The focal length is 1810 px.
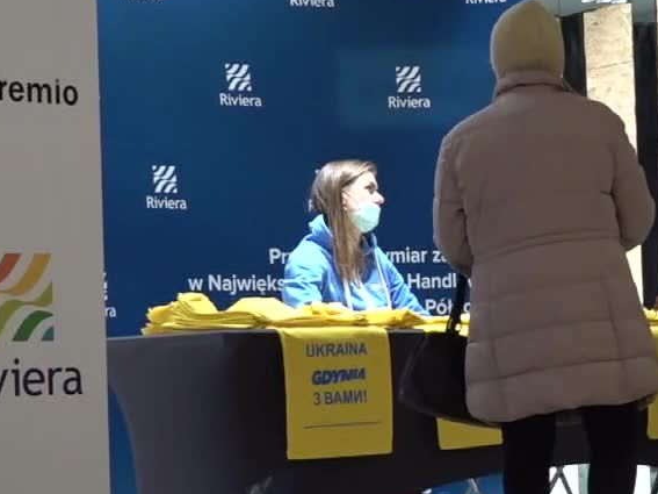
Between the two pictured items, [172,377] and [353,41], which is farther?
[353,41]

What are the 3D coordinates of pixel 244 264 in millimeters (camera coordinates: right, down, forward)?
(-386, 80, 8340)

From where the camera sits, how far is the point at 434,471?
5.66 meters

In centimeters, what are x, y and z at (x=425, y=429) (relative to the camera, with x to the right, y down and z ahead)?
(30, 57, 567)

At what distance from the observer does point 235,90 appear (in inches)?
331

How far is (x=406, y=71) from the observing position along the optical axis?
28.5ft

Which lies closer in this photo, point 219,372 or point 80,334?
point 80,334

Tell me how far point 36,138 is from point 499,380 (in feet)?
4.23

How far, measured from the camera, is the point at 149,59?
8.31 meters

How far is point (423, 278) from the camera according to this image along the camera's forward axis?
8.65m

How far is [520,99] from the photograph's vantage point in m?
4.42

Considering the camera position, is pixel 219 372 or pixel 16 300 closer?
pixel 16 300

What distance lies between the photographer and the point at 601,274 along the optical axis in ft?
14.0

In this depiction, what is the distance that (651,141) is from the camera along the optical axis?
12173 millimetres

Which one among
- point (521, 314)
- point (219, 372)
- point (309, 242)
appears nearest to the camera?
point (521, 314)

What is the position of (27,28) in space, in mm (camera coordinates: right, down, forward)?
(-739, -536, 4547)

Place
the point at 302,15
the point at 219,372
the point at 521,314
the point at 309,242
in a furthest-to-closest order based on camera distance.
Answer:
the point at 302,15
the point at 309,242
the point at 219,372
the point at 521,314

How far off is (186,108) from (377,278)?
156 cm

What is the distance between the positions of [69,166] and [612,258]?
1.37 m

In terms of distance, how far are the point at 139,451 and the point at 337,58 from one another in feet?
10.9

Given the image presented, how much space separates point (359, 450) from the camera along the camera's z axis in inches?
216

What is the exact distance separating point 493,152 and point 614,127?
0.32 m

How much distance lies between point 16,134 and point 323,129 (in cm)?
413
